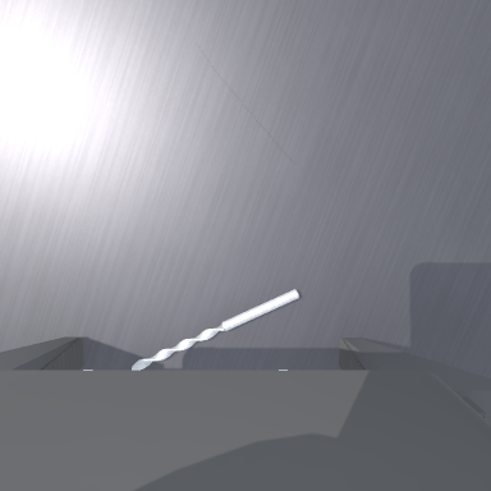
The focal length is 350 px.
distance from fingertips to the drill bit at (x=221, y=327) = 0.009 metres.
